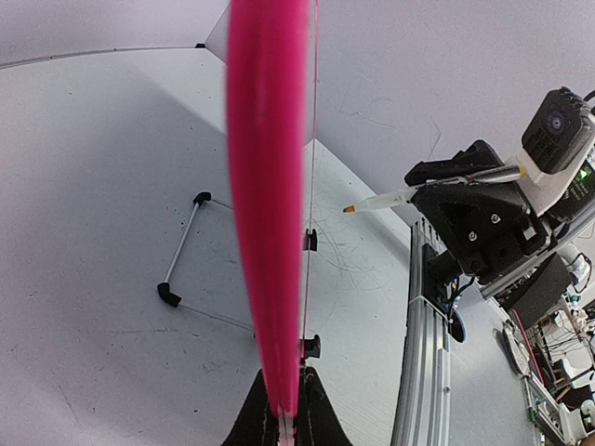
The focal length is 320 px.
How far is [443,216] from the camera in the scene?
7.39 inches

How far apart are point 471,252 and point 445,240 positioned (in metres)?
0.027

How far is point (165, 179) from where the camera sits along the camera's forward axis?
1.193ft

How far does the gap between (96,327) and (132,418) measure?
77 millimetres

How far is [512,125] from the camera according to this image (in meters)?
0.581

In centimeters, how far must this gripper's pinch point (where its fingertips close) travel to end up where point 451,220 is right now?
15.9

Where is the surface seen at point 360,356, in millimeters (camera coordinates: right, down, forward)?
(89, 176, 368)

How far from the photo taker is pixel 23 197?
0.746 ft

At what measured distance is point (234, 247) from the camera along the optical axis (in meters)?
0.364

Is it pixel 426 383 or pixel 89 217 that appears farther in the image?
pixel 426 383

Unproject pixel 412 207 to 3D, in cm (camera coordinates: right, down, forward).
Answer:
(30.9, -2.4, 75.8)

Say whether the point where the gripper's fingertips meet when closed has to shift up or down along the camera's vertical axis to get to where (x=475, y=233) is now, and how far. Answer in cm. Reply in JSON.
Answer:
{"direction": "up", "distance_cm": 4.0}

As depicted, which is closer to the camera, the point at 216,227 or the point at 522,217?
the point at 522,217

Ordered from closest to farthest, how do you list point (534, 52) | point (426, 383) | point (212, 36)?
point (426, 383)
point (534, 52)
point (212, 36)

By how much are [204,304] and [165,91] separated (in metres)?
0.383

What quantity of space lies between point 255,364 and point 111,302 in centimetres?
14.4

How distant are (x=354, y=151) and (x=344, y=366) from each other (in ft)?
1.767

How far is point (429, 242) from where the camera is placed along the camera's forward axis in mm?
716

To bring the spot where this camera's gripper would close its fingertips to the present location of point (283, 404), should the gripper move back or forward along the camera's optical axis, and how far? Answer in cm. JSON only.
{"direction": "back", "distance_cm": 3.3}

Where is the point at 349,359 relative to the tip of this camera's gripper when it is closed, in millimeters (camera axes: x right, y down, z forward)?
(72, 120, 259)

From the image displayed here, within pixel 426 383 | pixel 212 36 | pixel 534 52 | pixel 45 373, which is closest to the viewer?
pixel 45 373

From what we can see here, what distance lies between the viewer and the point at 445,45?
56.9cm

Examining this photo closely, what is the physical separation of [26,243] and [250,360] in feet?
0.762

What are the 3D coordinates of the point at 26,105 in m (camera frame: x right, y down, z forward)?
(-0.329, -0.140, 0.284)

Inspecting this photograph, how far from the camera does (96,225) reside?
0.267m

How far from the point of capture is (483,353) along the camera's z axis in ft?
1.895
